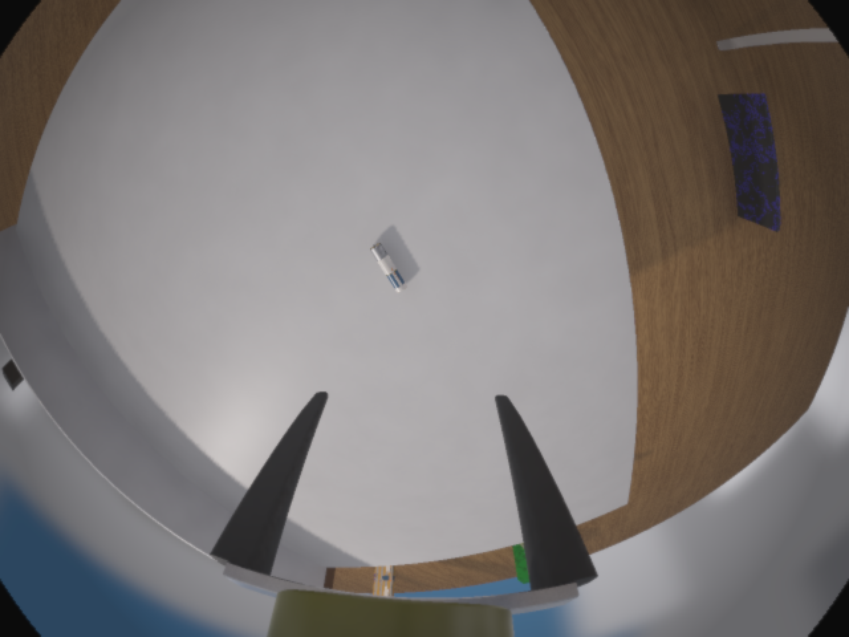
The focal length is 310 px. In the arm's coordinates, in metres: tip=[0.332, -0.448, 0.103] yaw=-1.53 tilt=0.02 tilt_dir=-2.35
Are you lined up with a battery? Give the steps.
Battery: pixel (388, 267)
Where the gripper would land: (416, 296)
Gap right in the picture ≈ -0.023 m
Gap up in the picture ≈ 0.031 m
Picture right, in the arm's axes = (cos(yaw), sin(yaw)) = (cos(-1.53), sin(-1.53)) = (0.041, -0.999)
Picture up, in the arm's axes = (-sin(yaw), cos(yaw)) = (0.999, 0.041)
Move = gap right · picture right + gap up · picture up = -0.023 · (0.041, -0.999) + 0.031 · (0.999, 0.041) = (0.030, 0.024) m
Goal = tip + move = (0.332, -0.448) + (0.030, 0.024) = (0.362, -0.424) m
Length of the move = √(0.030² + 0.024²) = 0.038 m
Lined up (within 0.02 m)? 0.038 ≥ 0.02, so no
